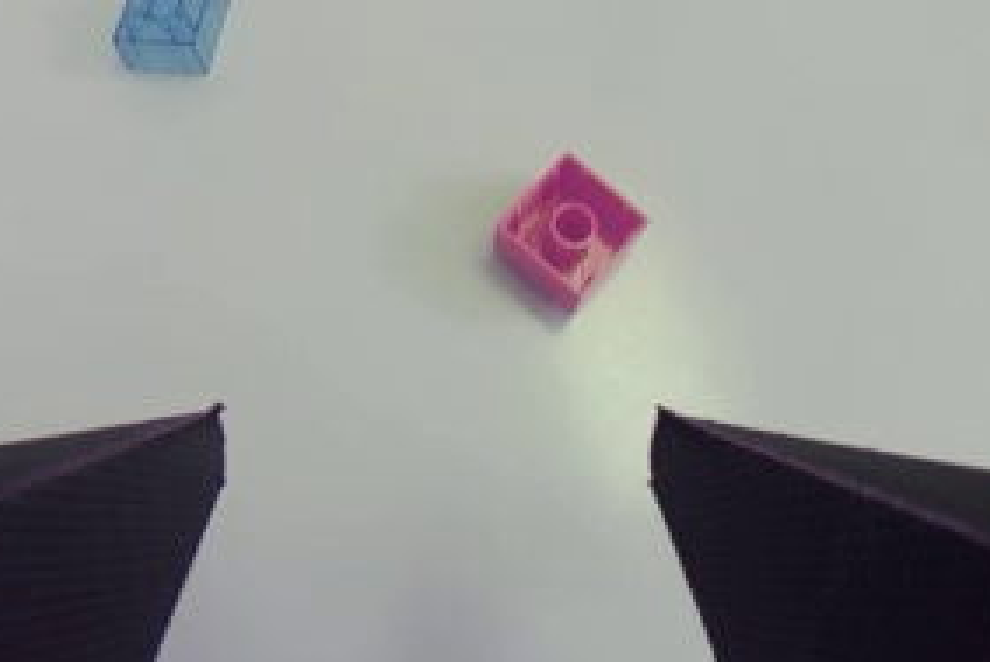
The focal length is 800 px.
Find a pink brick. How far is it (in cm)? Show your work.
Location: (568, 229)
Endpoints: (525, 280), (603, 186)
Apparent size = √((603 - 525)² + (280 - 186)²) = 122 px
Physical size ≈ 3.6 cm
Depth = focal length · physical size / apparent size = 800 · 3.6 / 122 = 23.6 cm
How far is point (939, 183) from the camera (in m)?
0.25
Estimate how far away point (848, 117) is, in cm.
25.8
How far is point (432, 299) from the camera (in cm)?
23.8
